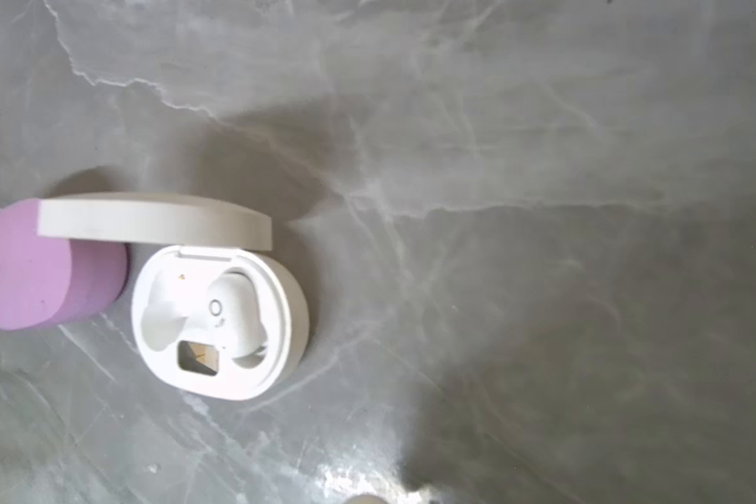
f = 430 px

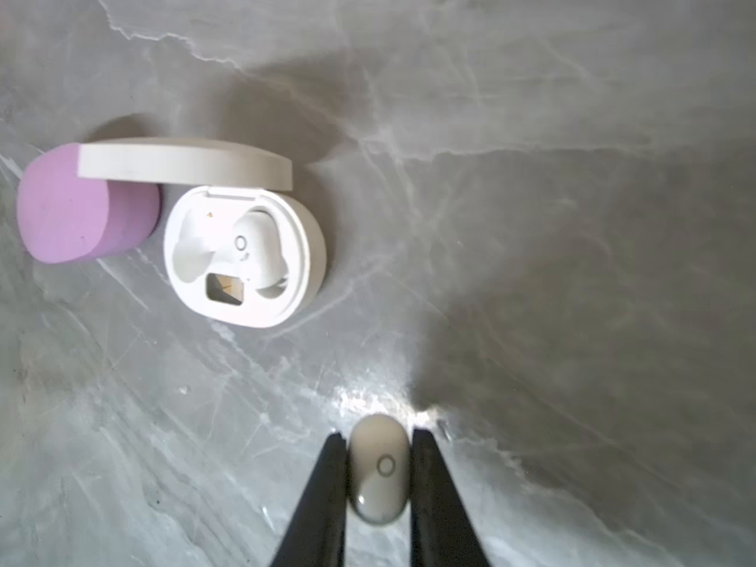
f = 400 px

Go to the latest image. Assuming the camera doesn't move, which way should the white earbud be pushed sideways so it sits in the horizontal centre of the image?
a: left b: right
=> b: right
